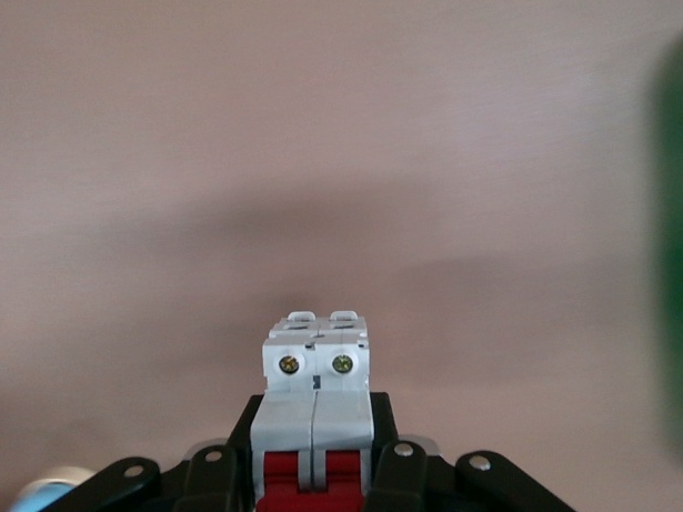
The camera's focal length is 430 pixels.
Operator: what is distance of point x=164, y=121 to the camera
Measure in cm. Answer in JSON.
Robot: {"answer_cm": 25.0}
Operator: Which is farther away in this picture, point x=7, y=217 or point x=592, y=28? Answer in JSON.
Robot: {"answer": "point x=7, y=217"}
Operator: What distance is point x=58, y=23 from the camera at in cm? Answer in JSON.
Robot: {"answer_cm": 24.5}
